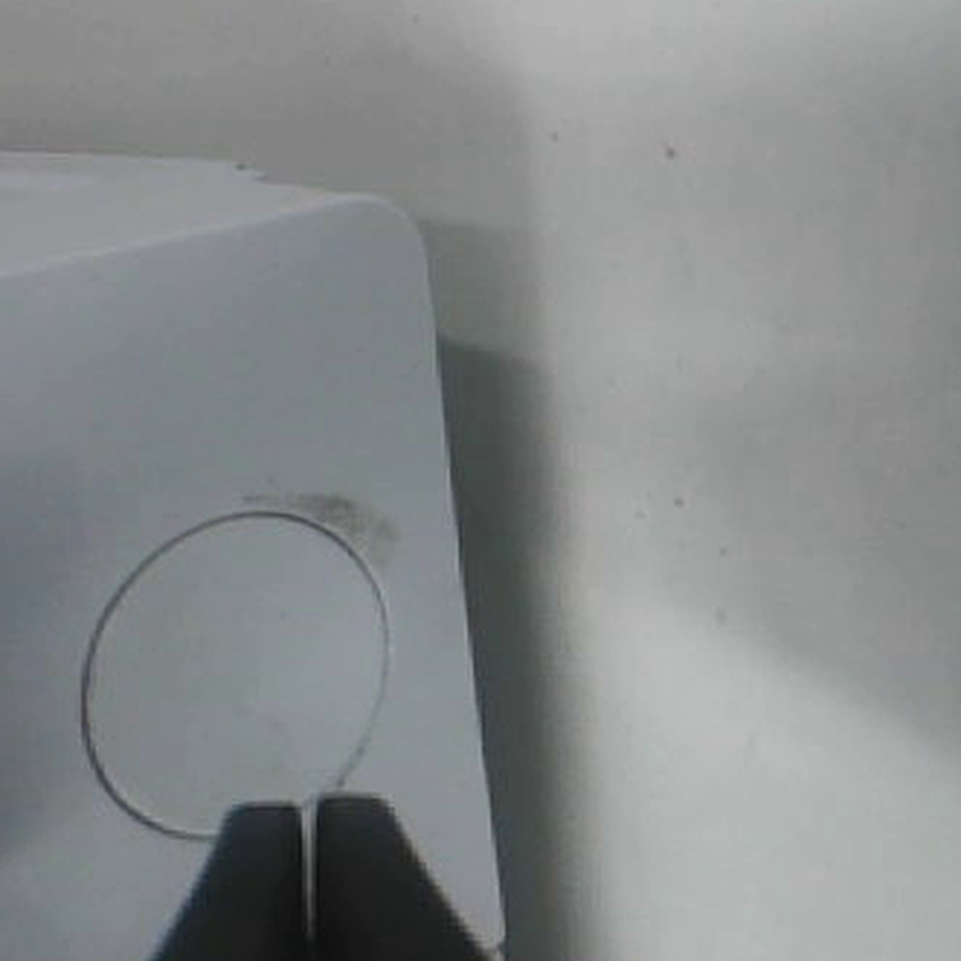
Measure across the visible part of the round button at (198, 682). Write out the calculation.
Physical size ~ 3.5 cm
Endpoints: (81, 725), (390, 614)
Size in pixels = sqrt((390 - 81)**2 + (725 - 614)**2) = 328 px
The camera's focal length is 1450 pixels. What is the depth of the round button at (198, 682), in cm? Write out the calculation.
Distance = focal length * physical size / size in pixels = 1450 * 3.5 / 328 = 15.5 cm
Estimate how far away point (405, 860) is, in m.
0.106
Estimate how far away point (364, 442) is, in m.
0.150
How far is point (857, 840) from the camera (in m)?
0.134
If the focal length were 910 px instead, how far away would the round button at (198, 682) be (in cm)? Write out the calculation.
Distance = focal length * physical size / size in pixels = 910 * 3.5 / 328 = 9.7 cm
